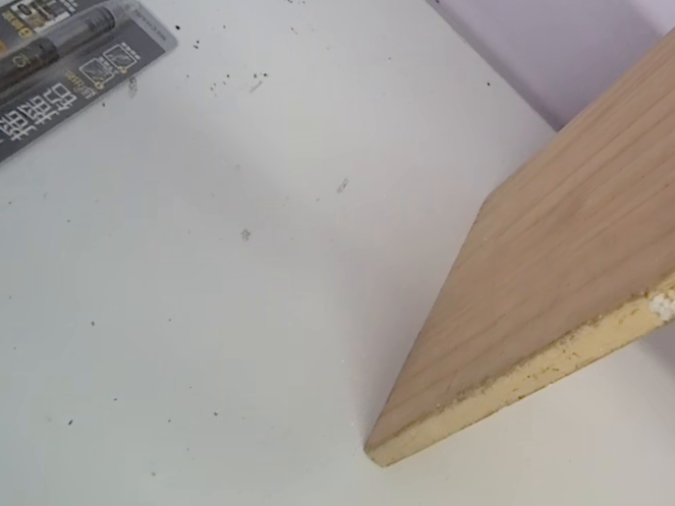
| the spot at <243, 412> observed depth | 12.8 inches |
| deeper of the spot at <314, 89> and the spot at <102, 222> | The spot at <314, 89> |
| true distance the spot at <63, 503> to the spot at <23, 60> | 7.5 inches |
| the spot at <23, 60>/the spot at <63, 503> farther from lens | The spot at <23, 60> |
| measured distance the spot at <359, 83> to the spot at <102, 222> | 7.5 inches |
| depth reading for the spot at <12, 106> | 13.5 inches |
| the spot at <359, 83> z distance from camera | 18.0 inches |
